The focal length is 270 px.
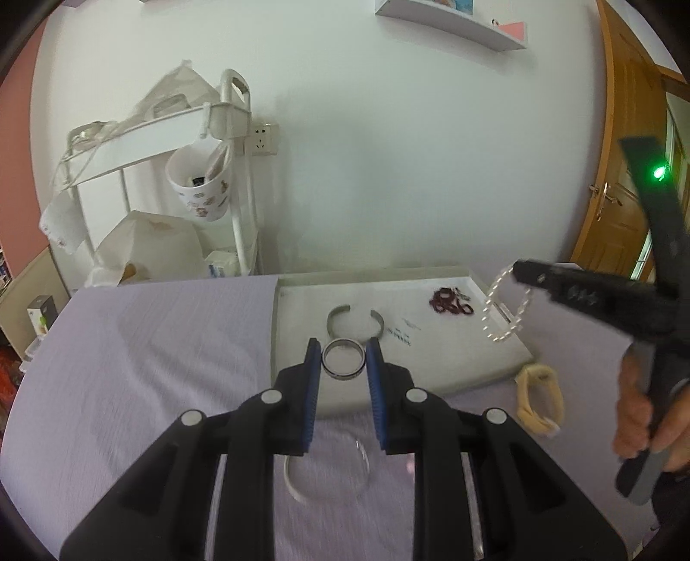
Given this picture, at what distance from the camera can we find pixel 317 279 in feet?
1.18

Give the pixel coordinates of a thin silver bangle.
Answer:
(328, 475)

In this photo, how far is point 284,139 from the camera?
586 mm

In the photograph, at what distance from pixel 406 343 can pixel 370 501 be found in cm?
18.1

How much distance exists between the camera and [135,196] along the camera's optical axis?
1.884ft

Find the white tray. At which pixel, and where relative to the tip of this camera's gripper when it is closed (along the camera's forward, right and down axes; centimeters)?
(440,356), offset (14.9, 11.0, 5.0)

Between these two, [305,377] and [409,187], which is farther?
[409,187]

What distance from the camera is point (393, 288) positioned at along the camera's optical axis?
37.2 cm

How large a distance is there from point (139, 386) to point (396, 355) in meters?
0.29

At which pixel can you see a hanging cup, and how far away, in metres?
[201, 190], 0.297 metres

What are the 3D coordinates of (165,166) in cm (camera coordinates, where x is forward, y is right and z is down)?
(55.6, -49.0, -31.6)

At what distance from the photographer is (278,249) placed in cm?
75.9

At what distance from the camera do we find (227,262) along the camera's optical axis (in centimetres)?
45.9

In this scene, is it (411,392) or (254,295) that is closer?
(411,392)

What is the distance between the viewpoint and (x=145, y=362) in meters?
0.24

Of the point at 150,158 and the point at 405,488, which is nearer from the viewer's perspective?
the point at 405,488

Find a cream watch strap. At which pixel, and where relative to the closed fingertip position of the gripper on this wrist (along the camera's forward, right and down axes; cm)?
[539,399], offset (8.8, 22.5, 10.1)

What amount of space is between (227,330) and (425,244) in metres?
0.69

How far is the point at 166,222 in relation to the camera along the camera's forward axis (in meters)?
0.52

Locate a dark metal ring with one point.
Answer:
(344, 359)

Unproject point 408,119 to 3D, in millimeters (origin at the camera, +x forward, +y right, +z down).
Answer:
(594, 172, -429)

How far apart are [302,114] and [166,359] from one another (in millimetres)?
600
